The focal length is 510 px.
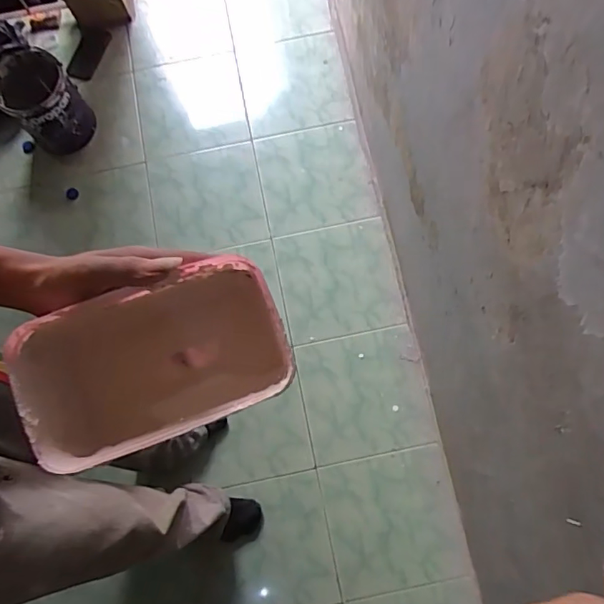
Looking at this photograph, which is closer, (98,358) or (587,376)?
(98,358)

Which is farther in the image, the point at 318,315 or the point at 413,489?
the point at 318,315

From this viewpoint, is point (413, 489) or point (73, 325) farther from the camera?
point (413, 489)

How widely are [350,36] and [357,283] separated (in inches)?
25.45

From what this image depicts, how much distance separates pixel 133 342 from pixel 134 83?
1.278 meters

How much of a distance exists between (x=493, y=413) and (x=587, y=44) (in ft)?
1.762

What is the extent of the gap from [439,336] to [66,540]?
2.904 feet

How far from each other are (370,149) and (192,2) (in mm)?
950

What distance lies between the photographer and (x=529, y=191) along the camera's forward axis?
0.521 m

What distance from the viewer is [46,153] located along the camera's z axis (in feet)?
4.717

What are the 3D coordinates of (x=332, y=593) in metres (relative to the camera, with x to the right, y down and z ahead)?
(0.068, 0.652, 1.100)

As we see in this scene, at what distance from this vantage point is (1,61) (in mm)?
1324

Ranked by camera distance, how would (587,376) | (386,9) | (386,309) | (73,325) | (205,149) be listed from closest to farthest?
(73,325) < (587,376) < (386,9) < (386,309) < (205,149)

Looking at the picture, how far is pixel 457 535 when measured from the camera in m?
1.116

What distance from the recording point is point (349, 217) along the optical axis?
1.354 meters

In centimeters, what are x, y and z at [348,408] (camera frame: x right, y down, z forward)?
(11.3, 26.1, 121.8)

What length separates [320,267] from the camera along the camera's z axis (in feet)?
4.341

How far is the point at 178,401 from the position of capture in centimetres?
41.7

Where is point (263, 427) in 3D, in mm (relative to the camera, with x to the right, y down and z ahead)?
(-91, 303, 1212)

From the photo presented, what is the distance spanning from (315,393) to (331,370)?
0.069 metres

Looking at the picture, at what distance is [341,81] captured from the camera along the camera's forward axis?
143.4 centimetres

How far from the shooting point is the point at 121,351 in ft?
1.377

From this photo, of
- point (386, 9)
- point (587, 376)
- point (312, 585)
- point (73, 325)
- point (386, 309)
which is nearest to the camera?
point (73, 325)
